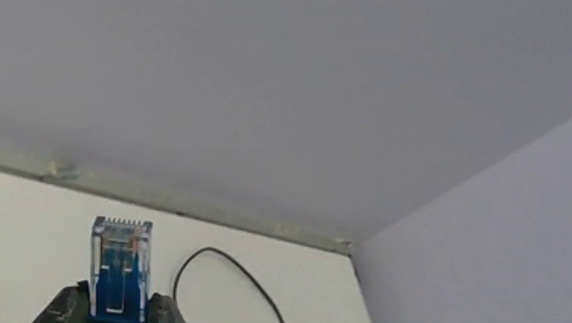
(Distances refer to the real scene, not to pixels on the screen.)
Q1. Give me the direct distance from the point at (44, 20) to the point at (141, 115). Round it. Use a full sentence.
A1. The 3D distance between the point at (44, 20) and the point at (141, 115) comes to 16 centimeters.

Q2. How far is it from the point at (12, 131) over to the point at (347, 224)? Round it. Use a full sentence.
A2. From the point at (12, 131) to the point at (347, 224) it is 54 centimeters.

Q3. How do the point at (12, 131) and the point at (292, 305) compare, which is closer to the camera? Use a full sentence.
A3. For the point at (12, 131) versus the point at (292, 305), closer to the camera is the point at (12, 131).

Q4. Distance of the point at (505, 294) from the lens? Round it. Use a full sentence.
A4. Relative to the camera, the point at (505, 294) sits at a depth of 92 centimeters.

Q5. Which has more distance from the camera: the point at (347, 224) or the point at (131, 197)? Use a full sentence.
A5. Of the point at (131, 197) and the point at (347, 224), the one sitting further away is the point at (347, 224).

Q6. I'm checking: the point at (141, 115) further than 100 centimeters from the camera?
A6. Nope

